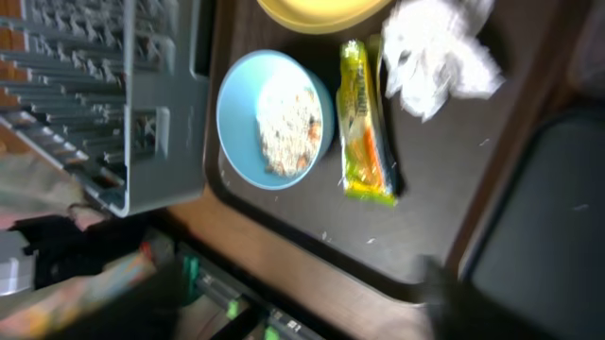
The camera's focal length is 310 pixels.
Is the statement 'the white tissue is to the right of the gripper, as the camera sees it' false or true? true
Would rotating the camera to the right push the white tissue further from the centre of view? no
